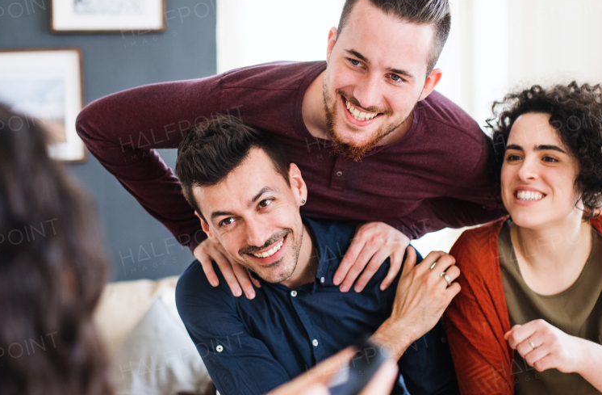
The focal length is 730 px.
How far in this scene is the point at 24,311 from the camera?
64cm

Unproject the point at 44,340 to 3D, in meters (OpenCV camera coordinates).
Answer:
(-0.23, 0.13, 0.66)

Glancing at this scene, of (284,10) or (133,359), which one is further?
(284,10)

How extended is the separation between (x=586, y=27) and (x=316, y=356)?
2433mm

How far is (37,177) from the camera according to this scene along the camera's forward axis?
65 cm

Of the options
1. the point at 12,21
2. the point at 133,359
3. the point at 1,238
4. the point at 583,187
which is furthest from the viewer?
the point at 12,21

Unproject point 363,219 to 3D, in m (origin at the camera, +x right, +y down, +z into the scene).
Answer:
(0.16, 0.06, 1.91)

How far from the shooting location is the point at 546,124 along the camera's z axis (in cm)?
169

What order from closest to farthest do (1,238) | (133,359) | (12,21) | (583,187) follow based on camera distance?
(1,238)
(583,187)
(133,359)
(12,21)

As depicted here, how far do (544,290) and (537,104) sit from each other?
17.2 inches

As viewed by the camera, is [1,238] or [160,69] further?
[160,69]

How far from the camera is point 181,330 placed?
2729 mm

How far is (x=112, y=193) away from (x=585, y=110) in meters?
2.35

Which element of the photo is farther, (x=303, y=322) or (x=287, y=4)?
(x=287, y=4)

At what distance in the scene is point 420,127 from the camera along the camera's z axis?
1782 millimetres

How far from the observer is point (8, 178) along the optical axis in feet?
2.08

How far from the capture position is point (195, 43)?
341cm

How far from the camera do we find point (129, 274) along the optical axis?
3392 millimetres

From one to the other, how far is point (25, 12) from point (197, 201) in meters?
2.10

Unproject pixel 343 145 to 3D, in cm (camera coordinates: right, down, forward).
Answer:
(10, -12, 173)

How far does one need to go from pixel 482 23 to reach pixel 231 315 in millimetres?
2337

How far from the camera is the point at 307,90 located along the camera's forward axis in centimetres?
178

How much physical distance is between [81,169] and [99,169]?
83mm
